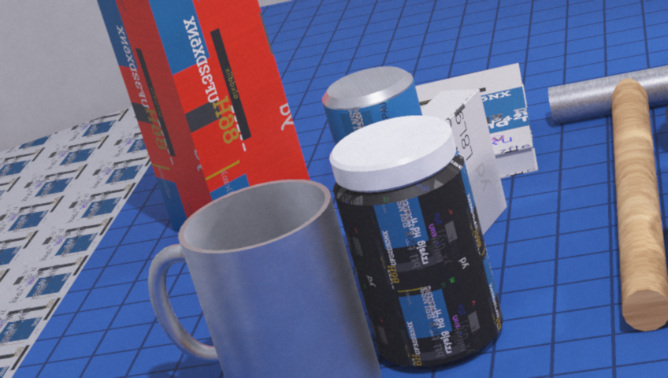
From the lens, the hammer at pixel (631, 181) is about 0.884 metres away.
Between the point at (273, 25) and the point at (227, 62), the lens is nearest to the point at (227, 62).
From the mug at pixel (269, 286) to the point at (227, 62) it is 0.283 metres.
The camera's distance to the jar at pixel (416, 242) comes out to 0.759 metres.
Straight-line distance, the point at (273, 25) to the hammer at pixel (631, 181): 0.668 metres.
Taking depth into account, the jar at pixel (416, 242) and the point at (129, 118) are 3.189 metres apart.
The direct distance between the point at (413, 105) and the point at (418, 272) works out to 0.109 metres.
